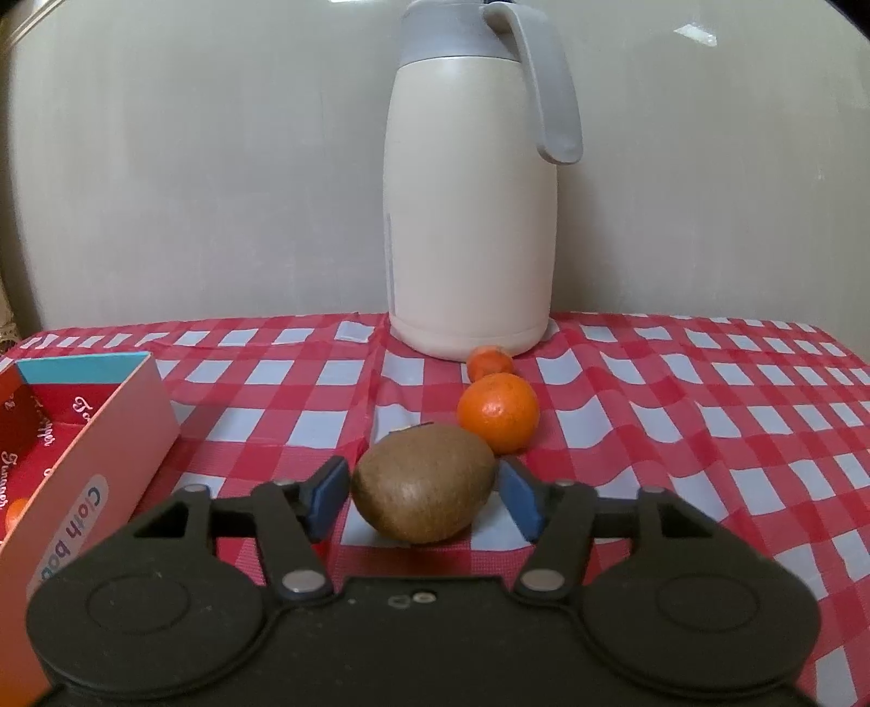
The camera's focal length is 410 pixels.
From the image, the width of the kiwi @ (x=424, y=482) is estimated at 5.2 cm.
The distance of the box @ (x=88, y=428) from the kiwi @ (x=424, y=482) is about 15.4 cm.
